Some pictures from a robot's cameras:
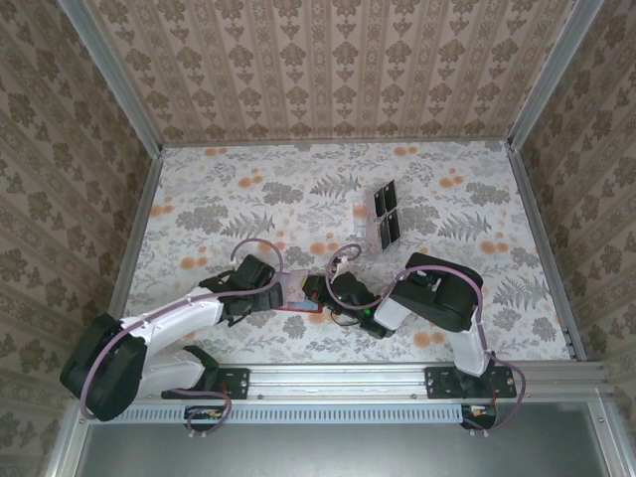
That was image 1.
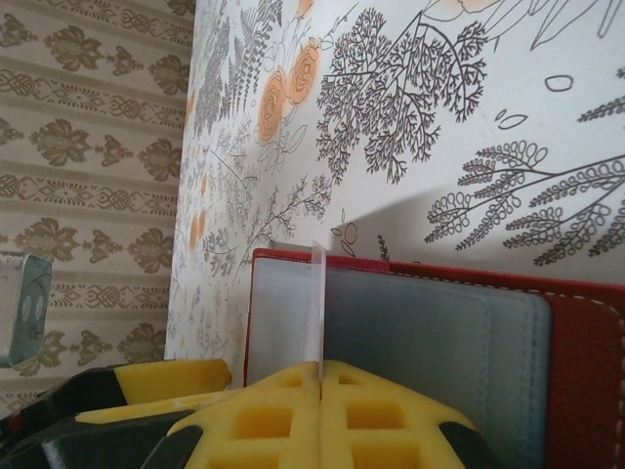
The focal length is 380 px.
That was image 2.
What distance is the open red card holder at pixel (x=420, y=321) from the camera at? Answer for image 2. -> About 8.7 cm.
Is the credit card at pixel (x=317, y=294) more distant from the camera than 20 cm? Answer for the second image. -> Nope.
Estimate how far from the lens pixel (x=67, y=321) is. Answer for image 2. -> About 51.1 cm.
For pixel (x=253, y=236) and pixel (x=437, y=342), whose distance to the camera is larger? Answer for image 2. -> Pixel (x=253, y=236).
